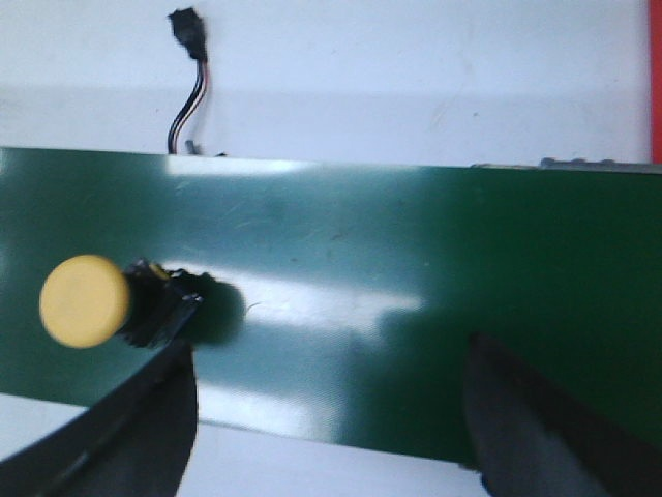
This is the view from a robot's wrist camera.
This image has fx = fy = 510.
Operator: Can you estimate how wide the yellow button actually is in centimeters? Just the number.
Robot: 3.2
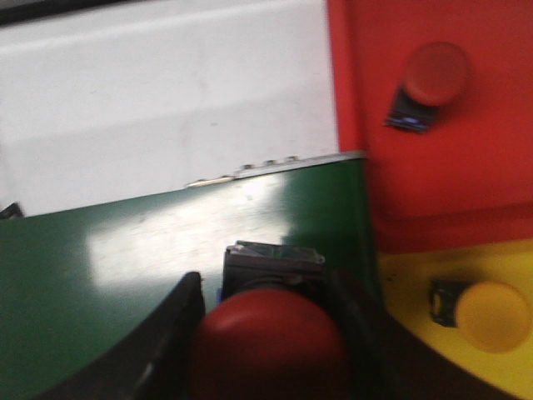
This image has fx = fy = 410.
Operator: Can you estimate how wide the red button at pixel (437, 70) actually is in centimeters? Just the number.
Robot: 3.5
